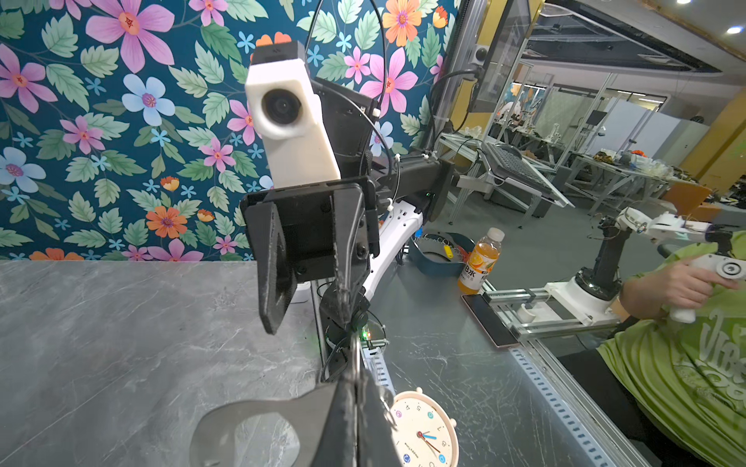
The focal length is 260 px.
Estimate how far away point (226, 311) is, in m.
0.568
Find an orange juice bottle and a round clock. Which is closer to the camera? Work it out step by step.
Orange juice bottle: at (483, 258), depth ≈ 72.6 cm
Round clock: at (426, 441), depth ≈ 41.9 cm
Compare the depths: 41.9 < 72.6
Closer to the camera: round clock
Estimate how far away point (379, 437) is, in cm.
6.4
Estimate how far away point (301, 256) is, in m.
0.208
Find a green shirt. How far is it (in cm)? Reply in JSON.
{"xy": [664, 365], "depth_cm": 66.8}
